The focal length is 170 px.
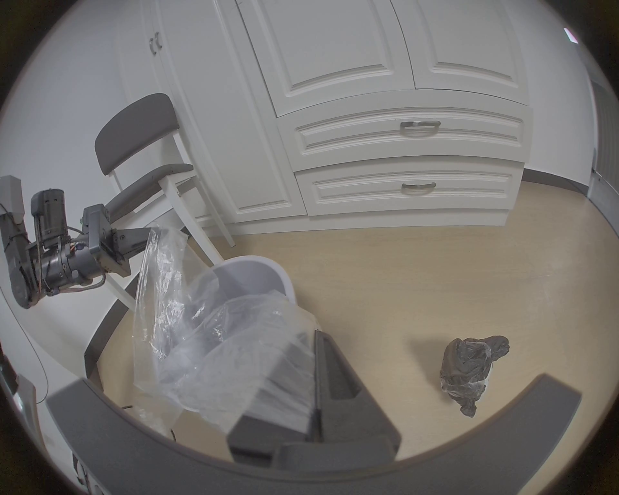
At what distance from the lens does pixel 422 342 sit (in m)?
0.283

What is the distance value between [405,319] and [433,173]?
419 mm

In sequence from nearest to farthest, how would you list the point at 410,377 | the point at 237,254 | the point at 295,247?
1. the point at 410,377
2. the point at 295,247
3. the point at 237,254

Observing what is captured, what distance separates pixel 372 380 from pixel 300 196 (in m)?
0.583

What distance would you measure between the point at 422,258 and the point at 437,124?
376mm

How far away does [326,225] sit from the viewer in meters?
0.670

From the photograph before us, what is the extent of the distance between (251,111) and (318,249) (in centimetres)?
52.2

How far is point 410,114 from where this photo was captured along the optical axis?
316 millimetres

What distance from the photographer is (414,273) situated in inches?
16.41

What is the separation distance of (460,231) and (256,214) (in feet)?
2.680

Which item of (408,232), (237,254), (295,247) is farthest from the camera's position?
(237,254)

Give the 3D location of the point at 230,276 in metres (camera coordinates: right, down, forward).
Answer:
(-0.141, 0.051, 0.279)

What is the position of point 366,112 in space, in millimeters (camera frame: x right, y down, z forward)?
(148, -353, 351)

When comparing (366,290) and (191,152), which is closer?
(366,290)

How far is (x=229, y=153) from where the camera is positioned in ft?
1.791

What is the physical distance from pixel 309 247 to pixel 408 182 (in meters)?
0.410

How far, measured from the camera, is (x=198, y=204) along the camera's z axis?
78.9 cm

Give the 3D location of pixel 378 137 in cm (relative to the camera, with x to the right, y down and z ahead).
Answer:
(18.8, -30.1, 38.6)

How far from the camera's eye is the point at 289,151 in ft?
1.583

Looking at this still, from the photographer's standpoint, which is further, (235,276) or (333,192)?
(333,192)

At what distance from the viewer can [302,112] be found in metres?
0.393

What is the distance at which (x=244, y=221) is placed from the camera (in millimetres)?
772

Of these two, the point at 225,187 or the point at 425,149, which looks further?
the point at 225,187
